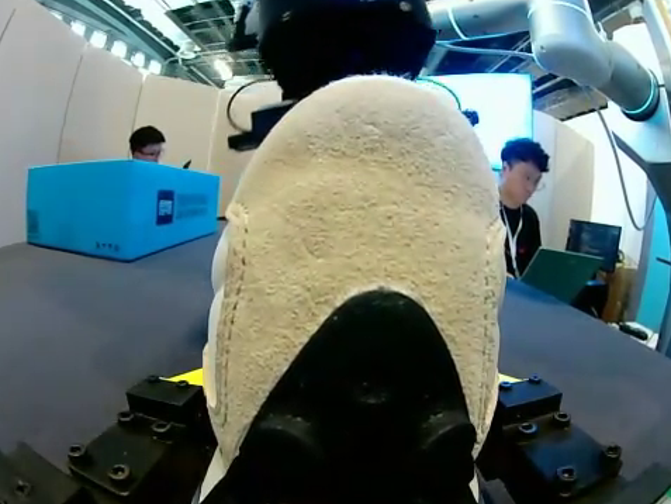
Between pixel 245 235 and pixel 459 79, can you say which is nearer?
pixel 245 235

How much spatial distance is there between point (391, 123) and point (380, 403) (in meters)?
0.061

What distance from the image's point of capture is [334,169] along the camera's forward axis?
65 mm

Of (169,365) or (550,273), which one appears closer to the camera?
(169,365)

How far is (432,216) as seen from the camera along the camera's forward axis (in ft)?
0.207

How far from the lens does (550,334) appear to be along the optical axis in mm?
239

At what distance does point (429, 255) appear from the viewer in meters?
0.062

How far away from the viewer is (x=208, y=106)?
2.311 m

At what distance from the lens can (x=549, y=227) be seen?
203.0 cm

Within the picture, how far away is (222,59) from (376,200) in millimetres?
6153

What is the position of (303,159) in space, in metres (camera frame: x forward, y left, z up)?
(0.066, 0.008, 0.021)

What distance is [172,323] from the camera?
8.07 inches

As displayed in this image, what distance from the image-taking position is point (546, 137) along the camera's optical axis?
6.263 feet

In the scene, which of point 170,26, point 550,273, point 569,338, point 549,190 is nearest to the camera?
point 569,338

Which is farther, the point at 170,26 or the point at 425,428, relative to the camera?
the point at 170,26

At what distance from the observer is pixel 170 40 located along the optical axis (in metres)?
3.752

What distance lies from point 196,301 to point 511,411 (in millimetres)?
265

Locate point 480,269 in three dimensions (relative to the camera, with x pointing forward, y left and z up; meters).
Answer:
(0.063, -0.033, -0.004)

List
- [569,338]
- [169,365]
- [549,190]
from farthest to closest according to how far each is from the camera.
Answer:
[549,190] > [569,338] > [169,365]

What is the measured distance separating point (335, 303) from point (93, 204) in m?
0.444

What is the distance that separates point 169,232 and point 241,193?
46.5 cm

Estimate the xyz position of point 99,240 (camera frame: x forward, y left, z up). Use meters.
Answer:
(0.331, 0.343, 0.016)

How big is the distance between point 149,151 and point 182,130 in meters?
0.954
